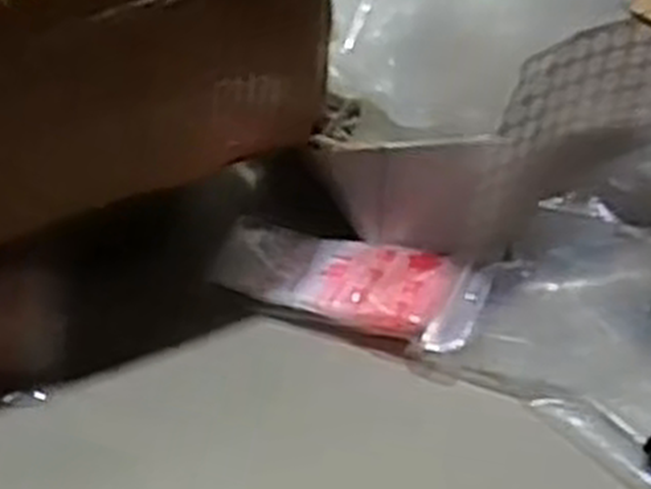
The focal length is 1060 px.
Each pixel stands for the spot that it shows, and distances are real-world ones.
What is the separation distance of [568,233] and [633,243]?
32mm

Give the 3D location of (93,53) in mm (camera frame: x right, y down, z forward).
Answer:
(-102, -84, 461)

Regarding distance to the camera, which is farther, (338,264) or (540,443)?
(338,264)

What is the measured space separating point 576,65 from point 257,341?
20.0 cm

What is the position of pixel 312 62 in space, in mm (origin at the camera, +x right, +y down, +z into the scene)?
(-8, -88, 534)

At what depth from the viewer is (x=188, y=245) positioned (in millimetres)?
598

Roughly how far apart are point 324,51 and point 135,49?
0.106 metres

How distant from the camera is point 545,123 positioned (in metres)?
0.565

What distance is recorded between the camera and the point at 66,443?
1.591ft

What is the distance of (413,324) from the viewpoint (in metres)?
0.533

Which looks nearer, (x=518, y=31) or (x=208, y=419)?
(x=208, y=419)

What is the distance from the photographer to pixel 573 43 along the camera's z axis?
1.798ft

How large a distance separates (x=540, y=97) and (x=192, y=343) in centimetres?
20.5

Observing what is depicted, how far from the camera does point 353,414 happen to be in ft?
1.679

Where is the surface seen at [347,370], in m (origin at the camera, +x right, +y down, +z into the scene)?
(0.009, 0.062, 0.534)

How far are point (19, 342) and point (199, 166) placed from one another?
12.9 cm

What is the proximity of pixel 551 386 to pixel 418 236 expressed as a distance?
108mm

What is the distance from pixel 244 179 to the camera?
661 mm

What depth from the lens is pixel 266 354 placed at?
21.22 inches

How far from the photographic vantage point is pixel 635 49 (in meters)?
0.574
